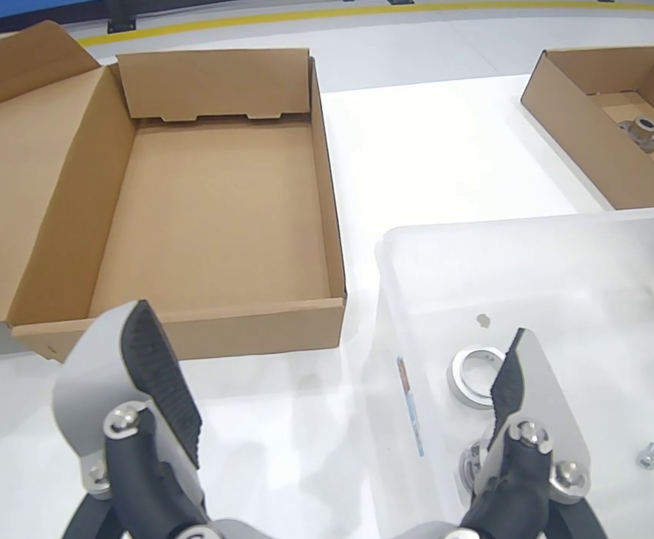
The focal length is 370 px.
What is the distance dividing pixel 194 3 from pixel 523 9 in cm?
147.4

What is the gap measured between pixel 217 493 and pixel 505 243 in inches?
10.21

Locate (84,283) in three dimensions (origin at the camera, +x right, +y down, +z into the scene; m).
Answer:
(-0.202, 0.011, 0.294)

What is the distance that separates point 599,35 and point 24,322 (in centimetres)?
232.3

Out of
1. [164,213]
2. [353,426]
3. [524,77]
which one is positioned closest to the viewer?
[353,426]

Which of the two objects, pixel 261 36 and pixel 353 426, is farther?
pixel 261 36

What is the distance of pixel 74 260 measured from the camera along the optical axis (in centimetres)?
28.8

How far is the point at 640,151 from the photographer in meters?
0.353

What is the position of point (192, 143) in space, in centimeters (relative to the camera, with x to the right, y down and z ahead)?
(-14.9, -14.0, 41.7)

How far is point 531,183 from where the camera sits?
40.9 cm

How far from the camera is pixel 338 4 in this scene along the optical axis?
171.7cm

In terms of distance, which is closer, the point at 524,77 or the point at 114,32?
the point at 524,77

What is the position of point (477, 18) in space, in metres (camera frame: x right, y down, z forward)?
(0.659, -1.101, 1.721)

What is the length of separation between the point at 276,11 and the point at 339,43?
1.205ft

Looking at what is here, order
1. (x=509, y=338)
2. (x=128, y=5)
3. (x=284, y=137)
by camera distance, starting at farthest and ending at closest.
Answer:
(x=128, y=5) → (x=284, y=137) → (x=509, y=338)

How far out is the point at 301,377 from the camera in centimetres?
26.8

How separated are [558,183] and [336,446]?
36.3 centimetres

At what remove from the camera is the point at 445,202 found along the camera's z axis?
38.3 cm

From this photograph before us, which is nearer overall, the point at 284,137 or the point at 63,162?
the point at 63,162

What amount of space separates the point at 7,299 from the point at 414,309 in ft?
0.965

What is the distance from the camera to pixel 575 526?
0.233ft

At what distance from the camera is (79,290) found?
28.7 centimetres

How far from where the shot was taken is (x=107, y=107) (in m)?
0.376
